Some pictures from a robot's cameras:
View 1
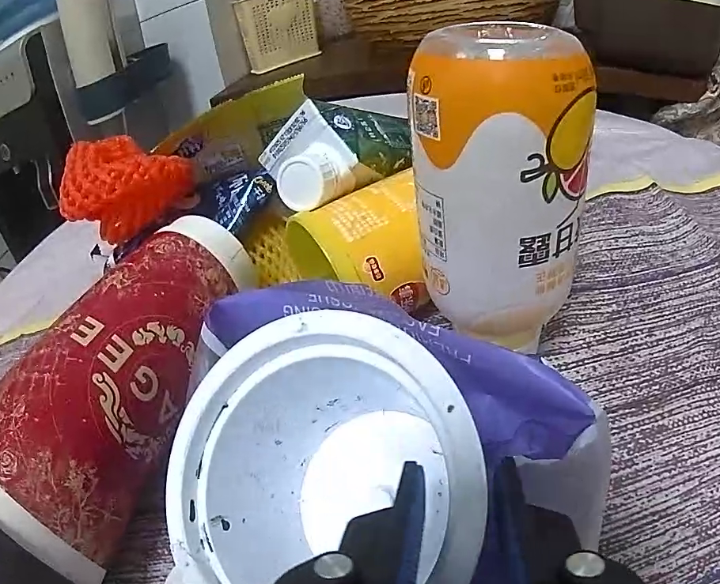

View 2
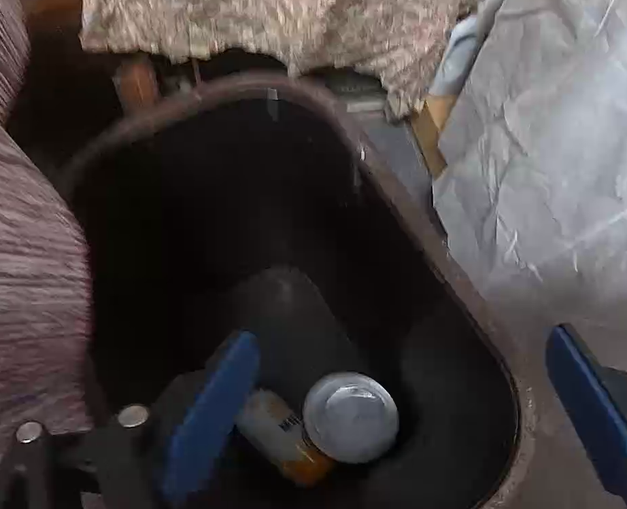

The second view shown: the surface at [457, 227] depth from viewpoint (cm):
61
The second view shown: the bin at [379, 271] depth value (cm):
28
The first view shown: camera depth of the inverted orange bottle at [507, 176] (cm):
13
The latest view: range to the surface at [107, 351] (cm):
23
